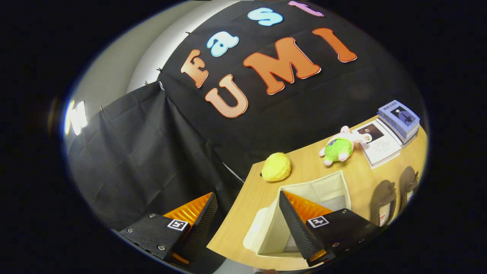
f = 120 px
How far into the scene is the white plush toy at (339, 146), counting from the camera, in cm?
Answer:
~38.0 cm.
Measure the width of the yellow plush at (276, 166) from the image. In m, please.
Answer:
~0.152 m.
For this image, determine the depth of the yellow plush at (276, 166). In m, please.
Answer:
~0.600 m.
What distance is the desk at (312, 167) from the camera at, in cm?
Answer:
~54.2 cm.
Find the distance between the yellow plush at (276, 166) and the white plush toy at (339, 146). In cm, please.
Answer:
~32.4 cm.
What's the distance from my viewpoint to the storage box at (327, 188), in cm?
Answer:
~28.1 cm.
